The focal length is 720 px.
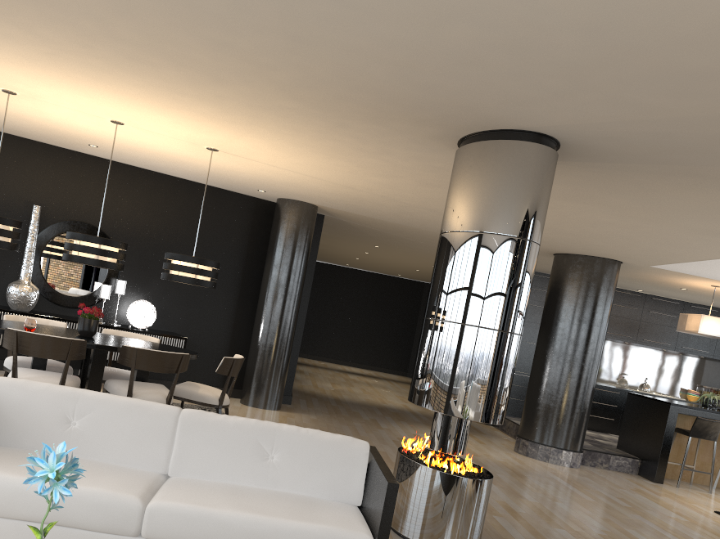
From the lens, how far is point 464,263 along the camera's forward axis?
15.5 feet

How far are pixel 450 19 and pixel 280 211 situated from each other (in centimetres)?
636

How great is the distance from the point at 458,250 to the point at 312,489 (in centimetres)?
198

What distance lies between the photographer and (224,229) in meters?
9.65

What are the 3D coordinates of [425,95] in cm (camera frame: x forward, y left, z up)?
(433, -38, 100)

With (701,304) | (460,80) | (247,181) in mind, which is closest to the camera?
(460,80)

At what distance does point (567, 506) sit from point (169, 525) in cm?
493

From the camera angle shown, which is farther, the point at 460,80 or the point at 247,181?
the point at 247,181

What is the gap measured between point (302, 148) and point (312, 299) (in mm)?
14051

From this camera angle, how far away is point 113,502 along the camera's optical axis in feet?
9.23

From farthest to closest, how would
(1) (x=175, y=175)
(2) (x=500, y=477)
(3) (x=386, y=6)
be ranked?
(1) (x=175, y=175) > (2) (x=500, y=477) > (3) (x=386, y=6)

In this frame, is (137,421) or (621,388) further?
(621,388)

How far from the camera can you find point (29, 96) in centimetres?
629

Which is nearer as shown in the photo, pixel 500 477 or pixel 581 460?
pixel 500 477

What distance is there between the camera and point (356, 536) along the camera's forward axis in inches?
115

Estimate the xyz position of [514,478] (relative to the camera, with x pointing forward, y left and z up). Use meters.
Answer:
(7.66, -1.68, -2.26)

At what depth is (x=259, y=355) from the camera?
30.5 feet

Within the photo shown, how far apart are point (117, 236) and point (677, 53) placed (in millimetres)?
7281

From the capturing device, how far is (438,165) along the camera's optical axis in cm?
603

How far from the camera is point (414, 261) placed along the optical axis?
48.7 feet

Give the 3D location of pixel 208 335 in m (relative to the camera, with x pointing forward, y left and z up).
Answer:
(9.57, 2.02, -0.88)

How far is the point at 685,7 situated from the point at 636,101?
105 cm

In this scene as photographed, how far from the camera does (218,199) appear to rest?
9.60 metres
